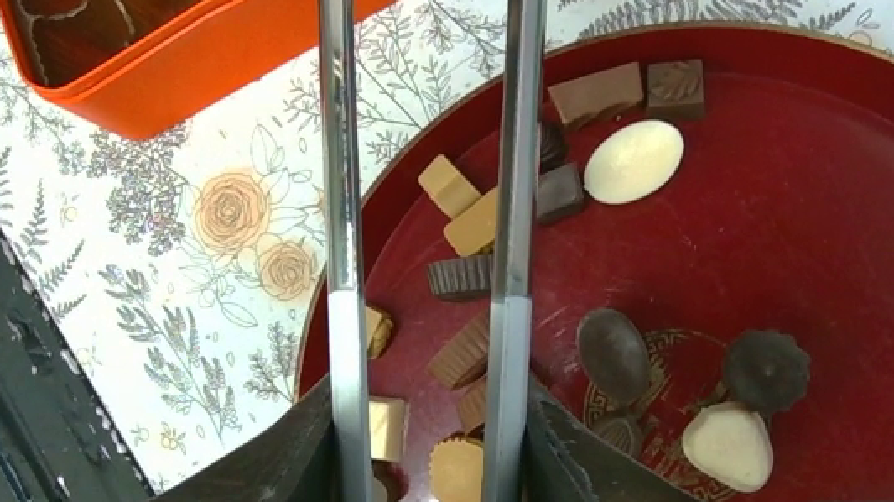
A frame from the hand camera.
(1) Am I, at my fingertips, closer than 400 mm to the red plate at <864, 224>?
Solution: Yes.
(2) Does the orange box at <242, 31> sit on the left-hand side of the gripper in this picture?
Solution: Yes.
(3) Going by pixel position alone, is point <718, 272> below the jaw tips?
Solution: No.
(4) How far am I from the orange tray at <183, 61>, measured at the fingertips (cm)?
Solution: The Euclidean distance from the gripper fingertips to the orange tray at <183, 61> is 23.2 cm.
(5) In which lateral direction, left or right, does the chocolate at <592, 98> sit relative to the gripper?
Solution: To reach the chocolate at <592, 98>, the hand has to go right.
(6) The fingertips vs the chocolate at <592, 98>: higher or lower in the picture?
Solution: The fingertips are lower in the picture.
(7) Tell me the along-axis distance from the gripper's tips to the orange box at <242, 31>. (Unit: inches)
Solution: Along the tool axis, the orange box at <242, 31> sits beyond the tool tip by 8.1 in.
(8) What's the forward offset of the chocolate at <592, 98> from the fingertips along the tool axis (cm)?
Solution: Along the tool axis, the chocolate at <592, 98> sits beyond the tool tip by 16.2 cm.
